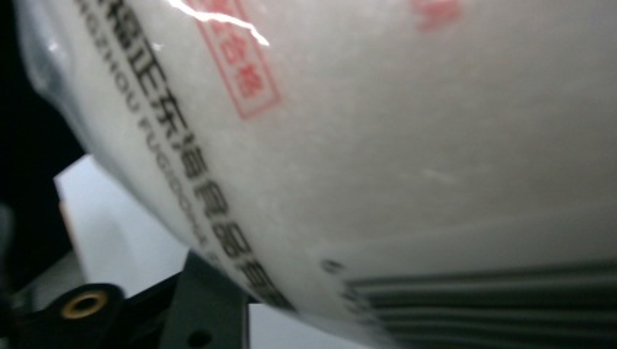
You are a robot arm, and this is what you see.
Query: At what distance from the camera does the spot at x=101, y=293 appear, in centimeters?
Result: ~7.1 centimeters
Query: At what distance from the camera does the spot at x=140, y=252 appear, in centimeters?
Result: ~24.1 centimeters
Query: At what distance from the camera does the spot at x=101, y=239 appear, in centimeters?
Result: ~26.6 centimeters
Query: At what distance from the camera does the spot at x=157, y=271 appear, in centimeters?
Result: ~22.4 centimeters
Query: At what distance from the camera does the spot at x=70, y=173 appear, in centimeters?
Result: ~35.2 centimeters
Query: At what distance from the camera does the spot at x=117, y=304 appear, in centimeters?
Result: ~6.8 centimeters
